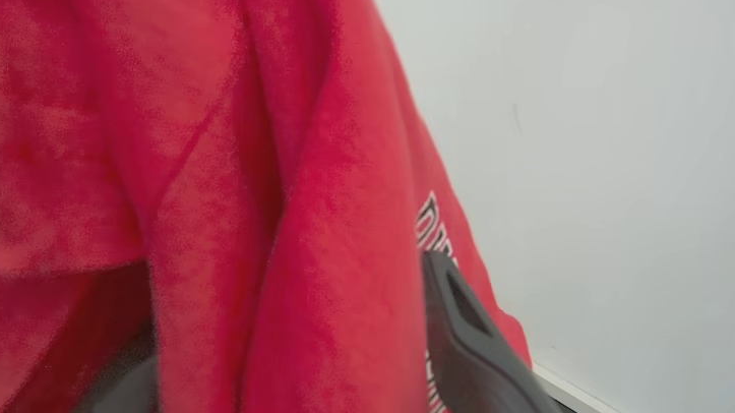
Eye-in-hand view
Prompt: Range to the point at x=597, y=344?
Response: ~0.596 meters

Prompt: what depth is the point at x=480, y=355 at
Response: ~0.079 meters

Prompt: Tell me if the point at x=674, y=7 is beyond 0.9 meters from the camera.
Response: Nope

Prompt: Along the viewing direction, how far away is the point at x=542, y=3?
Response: ~0.492 meters

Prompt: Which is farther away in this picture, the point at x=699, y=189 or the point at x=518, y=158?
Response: The point at x=518, y=158

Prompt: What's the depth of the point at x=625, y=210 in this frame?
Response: ~0.515 meters

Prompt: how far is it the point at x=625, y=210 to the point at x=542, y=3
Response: ~0.218 meters

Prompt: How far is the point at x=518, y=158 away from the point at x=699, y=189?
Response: ~0.172 meters

